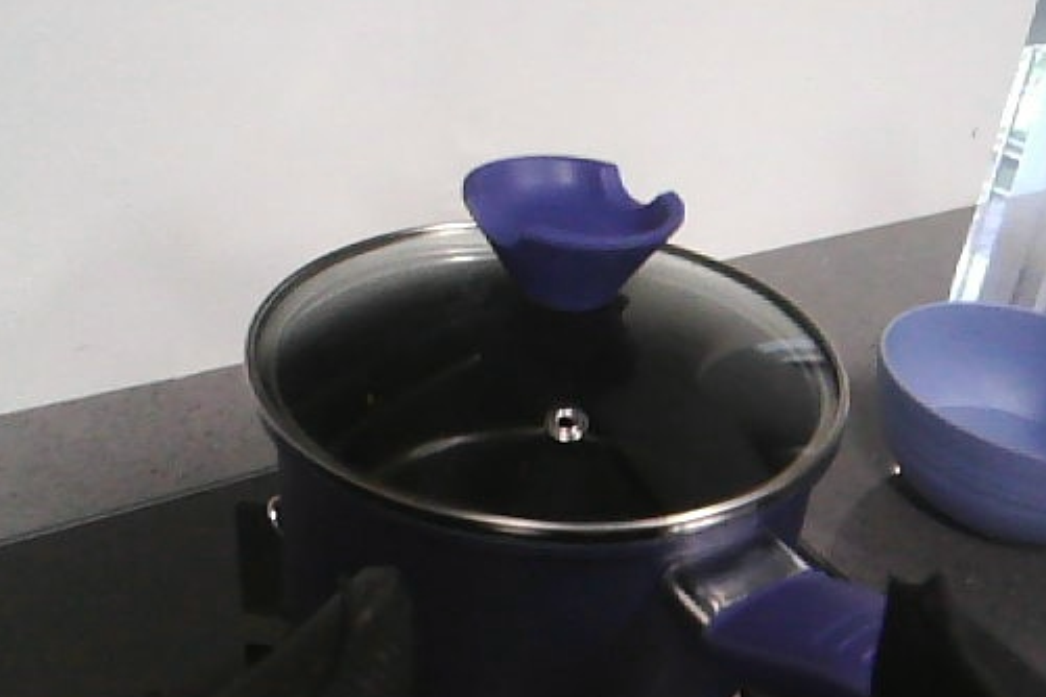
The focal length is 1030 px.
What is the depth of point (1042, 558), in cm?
48.5
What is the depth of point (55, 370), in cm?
48.3
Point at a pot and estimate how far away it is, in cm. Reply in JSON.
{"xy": [583, 478], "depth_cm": 24.4}
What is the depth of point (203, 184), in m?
0.478
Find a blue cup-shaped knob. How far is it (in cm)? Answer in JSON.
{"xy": [560, 205], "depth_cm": 29.0}
